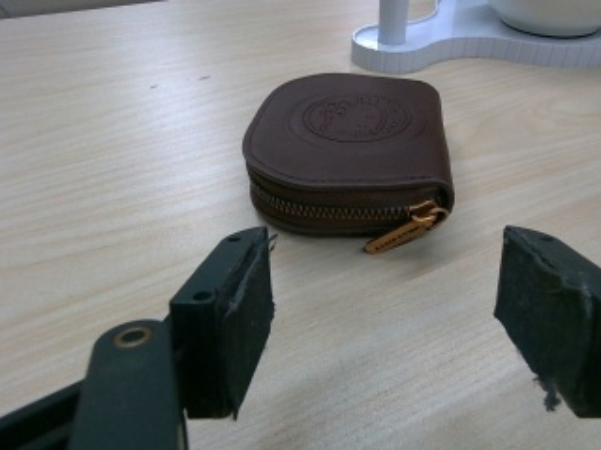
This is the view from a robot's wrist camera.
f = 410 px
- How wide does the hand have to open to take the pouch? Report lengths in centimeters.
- 8.1 centimetres.
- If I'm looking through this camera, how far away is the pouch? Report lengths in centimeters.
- 16.3 centimetres.
